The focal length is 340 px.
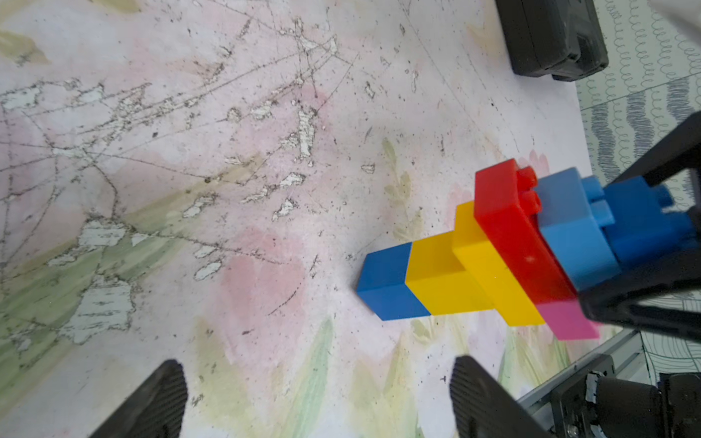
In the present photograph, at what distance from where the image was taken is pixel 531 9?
445 millimetres

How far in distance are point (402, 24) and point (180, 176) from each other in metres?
0.256

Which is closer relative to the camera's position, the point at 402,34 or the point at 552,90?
the point at 402,34

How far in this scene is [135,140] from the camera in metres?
0.154

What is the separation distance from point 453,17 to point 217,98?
1.045ft

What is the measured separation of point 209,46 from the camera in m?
0.184

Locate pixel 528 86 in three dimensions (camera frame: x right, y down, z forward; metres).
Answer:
(0.258, -0.184, 0.509)

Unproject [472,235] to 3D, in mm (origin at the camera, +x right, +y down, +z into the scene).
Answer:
(57, 7, 169)

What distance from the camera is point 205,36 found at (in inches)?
7.21

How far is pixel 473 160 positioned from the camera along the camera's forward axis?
0.373 m

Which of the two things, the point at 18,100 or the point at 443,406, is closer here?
the point at 18,100

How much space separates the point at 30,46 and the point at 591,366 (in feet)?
2.063

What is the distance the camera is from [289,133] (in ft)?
0.710

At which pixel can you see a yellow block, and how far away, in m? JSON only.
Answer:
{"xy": [494, 254], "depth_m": 0.167}

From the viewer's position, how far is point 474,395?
90 mm

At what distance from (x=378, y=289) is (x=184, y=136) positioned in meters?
0.144

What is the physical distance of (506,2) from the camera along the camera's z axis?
46.2cm

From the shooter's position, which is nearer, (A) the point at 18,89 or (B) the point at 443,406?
(A) the point at 18,89
